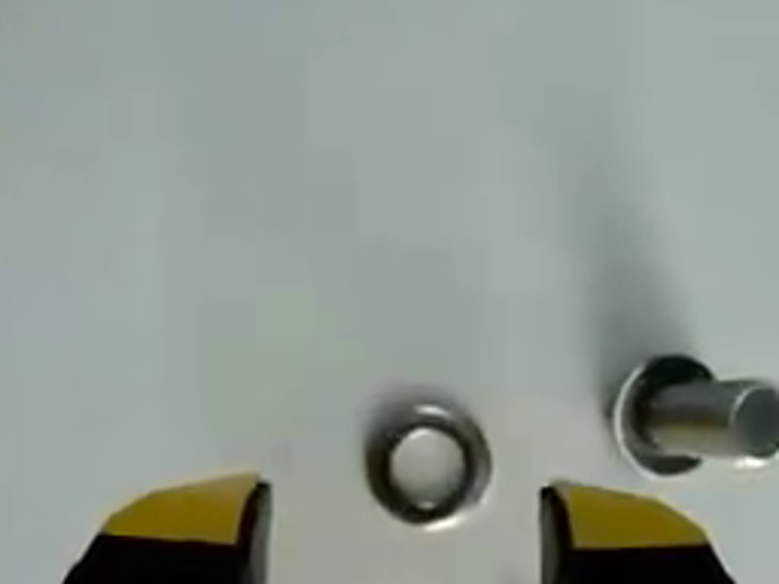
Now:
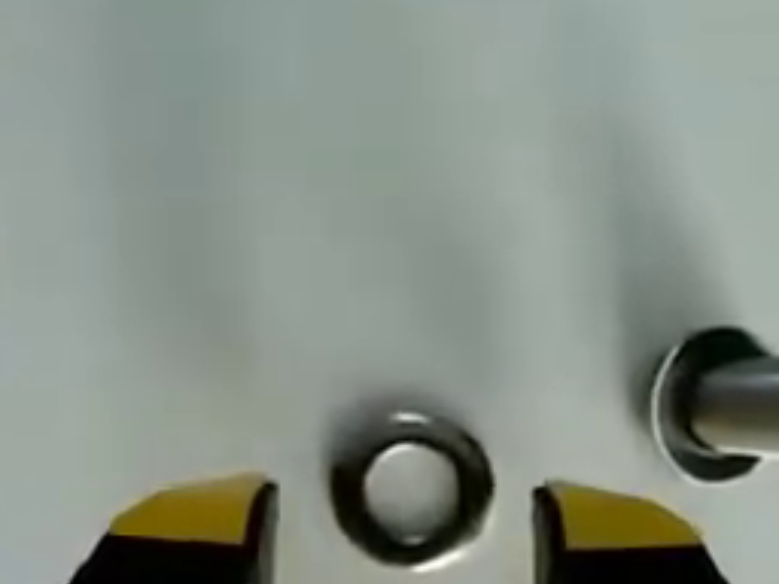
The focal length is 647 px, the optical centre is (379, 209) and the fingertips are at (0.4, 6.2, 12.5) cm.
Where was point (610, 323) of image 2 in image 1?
[590, 346]
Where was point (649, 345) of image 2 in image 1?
[618, 364]
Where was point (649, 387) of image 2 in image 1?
[614, 399]
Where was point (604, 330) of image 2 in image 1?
[585, 351]
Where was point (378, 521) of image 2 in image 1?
[401, 489]
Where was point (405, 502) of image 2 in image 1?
[422, 475]
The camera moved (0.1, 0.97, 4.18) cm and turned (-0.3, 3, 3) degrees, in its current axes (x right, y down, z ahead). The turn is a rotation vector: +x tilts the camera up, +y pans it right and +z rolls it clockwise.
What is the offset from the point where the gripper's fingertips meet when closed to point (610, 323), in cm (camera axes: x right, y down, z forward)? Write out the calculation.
Same point in image 1: (590, 346)
Lens distortion: small
Without the rotation = (590, 346) rotated by (0.3, -3, -3) degrees = (560, 330)
Disparity in x = 560 - 610 = -50 px
Pixels from centre = 560 - 379 = 181 px
Depth = (focal length * move right - pixels from centre * move ahead) / disparity = (647 * 0.1 - 181 * 4.18) / (-50) = (64.7 - 756.58) / (-50) = -691.88 / (-50) = 13.8 cm
Right of the camera: about 5.2 cm
Down from the camera: about 2.6 cm
From the fingertips = (right, down, depth) - fingertips = (5.2, 2.6, 13.8) - (0.4, 6.2, 12.5) = (4.8, -3.6, 1.3) cm
Between the fingers? no
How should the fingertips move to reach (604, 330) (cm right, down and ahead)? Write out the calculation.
Same point in image 1: (585, 351)
Lens distortion: small
Without the rotation = (585, 351) rotated by (0.3, -3, -3) degrees = (555, 335)
Disparity in x = 555 - 604 = -49 px
Pixels from centre = 555 - 379 = 176 px
Depth = (focal length * move right - pixels from centre * move ahead) / disparity = (647 * 0.1 - 176 * 4.18) / (-49) = (64.7 - 735.68) / (-49) = -670.98 / (-49) = 13.7 cm
Right of the camera: about 5.0 cm
Down from the camera: about 2.7 cm
From the fingertips = (right, down, depth) - fingertips = (5.0, 2.7, 13.7) - (0.4, 6.2, 12.5) = (4.6, -3.5, 1.2) cm
Between the fingers? no
